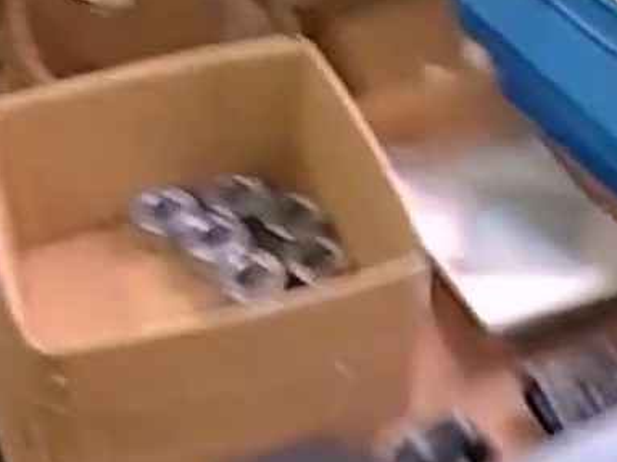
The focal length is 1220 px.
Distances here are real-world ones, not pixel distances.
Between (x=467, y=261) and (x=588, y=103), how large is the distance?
17.7cm

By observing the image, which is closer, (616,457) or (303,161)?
(616,457)

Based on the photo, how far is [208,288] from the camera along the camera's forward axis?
1136mm

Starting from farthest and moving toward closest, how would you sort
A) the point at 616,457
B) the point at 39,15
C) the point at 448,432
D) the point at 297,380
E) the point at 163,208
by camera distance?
1. the point at 39,15
2. the point at 163,208
3. the point at 297,380
4. the point at 616,457
5. the point at 448,432

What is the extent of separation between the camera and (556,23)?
1133mm

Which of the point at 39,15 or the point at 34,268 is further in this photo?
the point at 39,15

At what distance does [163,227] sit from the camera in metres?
1.133

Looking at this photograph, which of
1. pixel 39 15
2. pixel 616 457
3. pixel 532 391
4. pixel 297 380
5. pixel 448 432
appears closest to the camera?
pixel 448 432

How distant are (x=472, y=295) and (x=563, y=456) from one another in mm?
331

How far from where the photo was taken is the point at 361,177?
44.35 inches

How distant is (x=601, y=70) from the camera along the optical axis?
109.5cm

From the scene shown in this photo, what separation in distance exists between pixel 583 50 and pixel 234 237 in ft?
1.148

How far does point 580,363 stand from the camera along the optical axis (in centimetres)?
104.7

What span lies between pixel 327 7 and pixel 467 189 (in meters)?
0.484

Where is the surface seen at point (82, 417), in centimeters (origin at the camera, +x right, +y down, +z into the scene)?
(-16.6, 13.8, 88.9)

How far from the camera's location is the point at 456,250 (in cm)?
110.3

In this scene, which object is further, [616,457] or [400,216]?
[400,216]

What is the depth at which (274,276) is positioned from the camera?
1.101 meters

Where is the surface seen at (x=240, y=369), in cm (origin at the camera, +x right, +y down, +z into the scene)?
(-5.0, 10.2, 89.9)

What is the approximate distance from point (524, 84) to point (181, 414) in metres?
0.483

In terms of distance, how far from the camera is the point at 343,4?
5.237ft

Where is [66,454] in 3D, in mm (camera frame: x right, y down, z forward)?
(-183, 170, 913)
